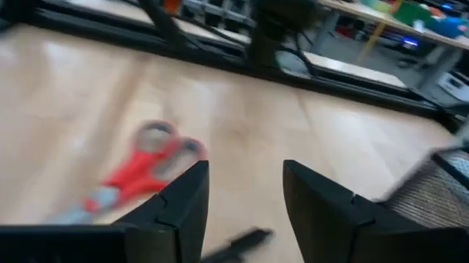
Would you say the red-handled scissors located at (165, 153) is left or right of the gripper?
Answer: Left.
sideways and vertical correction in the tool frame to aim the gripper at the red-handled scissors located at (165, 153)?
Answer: 2.4 in left; 2.1 in down.
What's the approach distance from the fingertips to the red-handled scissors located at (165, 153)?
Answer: Approx. 4.9 in.
